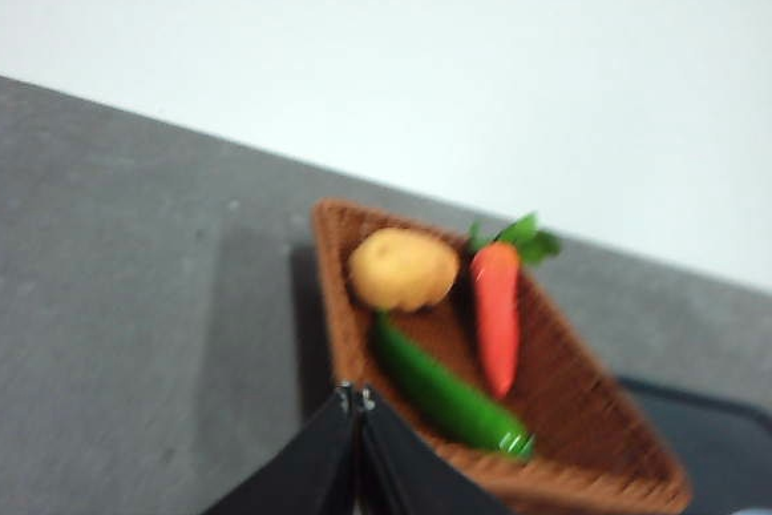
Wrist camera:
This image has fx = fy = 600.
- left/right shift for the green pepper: 58 mm right
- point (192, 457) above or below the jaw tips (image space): Below
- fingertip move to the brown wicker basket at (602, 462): 145 mm right, 153 mm down, 184 mm forward
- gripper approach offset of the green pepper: 185 mm
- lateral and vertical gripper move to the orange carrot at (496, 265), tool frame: 113 mm right, 86 mm down
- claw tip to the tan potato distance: 314 mm
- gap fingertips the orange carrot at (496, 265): 376 mm
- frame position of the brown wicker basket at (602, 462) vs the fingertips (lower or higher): Lower
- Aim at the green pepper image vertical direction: Down
